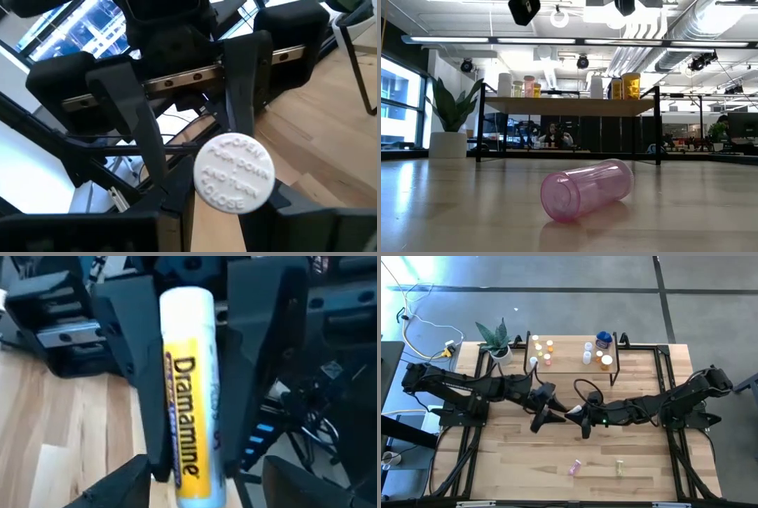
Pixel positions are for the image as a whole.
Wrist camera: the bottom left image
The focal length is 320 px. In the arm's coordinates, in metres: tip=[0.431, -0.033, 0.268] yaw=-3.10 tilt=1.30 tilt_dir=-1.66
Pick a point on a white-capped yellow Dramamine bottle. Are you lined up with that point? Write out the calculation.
White-capped yellow Dramamine bottle: at (189, 397)
Going straight down, the gripper lands at: (213, 471)
Gap right in the image ~ -0.017 m
Gap up in the image ~ 0.013 m
Image right, in the arm's axes = (cos(yaw), sin(yaw)) = (cos(-3.10), sin(-3.10)) = (-0.999, -0.042)
Image up, in the arm's axes = (-sin(yaw), cos(yaw)) = (0.042, -0.999)
Move = gap right * image right + gap up * image up = -0.017 * (-0.999, -0.042) + 0.013 * (0.042, -0.999) = (0.018, -0.012) m
Target = tip + move = (0.431, -0.033) + (0.018, -0.012) = (0.449, -0.045) m
Distance to move = sqrt(0.018**2 + (-0.012)**2) = 0.022 m
Lined up (within 0.02 m)? 0.022 >= 0.02, so no
